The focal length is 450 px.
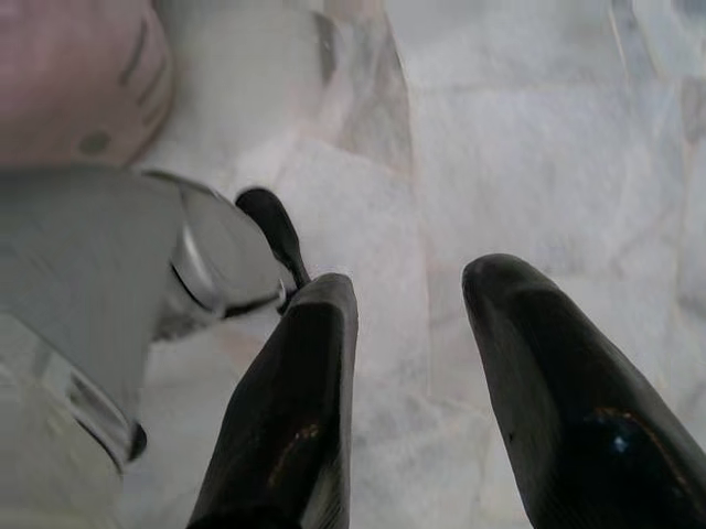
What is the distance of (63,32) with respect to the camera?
37.7 cm

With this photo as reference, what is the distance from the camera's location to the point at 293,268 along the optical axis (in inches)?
22.22

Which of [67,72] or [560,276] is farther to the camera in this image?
[560,276]

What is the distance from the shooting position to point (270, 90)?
2.027ft

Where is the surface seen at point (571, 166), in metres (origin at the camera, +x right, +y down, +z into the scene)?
(0.327, -0.137, 0.654)

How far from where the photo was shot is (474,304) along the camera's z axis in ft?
0.31

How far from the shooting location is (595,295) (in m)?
0.66

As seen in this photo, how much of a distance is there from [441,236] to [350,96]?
0.766 feet

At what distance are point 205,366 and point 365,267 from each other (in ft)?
0.86

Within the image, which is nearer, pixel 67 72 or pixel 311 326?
pixel 311 326

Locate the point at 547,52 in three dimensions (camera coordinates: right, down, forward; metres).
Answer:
(0.288, -0.305, 0.647)

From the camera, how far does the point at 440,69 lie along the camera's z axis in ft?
2.03

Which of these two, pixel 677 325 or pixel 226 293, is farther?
pixel 677 325

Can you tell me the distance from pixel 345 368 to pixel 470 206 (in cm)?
59.5

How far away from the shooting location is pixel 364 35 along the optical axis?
620mm

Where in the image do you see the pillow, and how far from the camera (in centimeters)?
[72,77], 40.4 centimeters

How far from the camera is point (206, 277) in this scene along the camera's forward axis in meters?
0.24

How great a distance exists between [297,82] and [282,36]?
0.06 m
